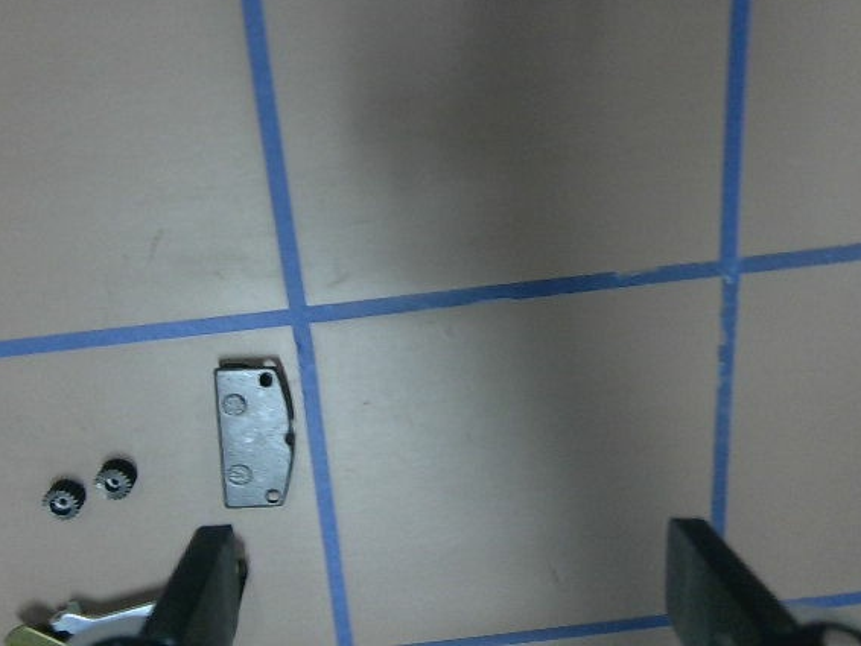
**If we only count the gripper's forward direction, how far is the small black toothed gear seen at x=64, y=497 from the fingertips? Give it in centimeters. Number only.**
24.0

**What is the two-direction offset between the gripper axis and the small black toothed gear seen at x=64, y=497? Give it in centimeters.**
20.5 left; 9.5 down

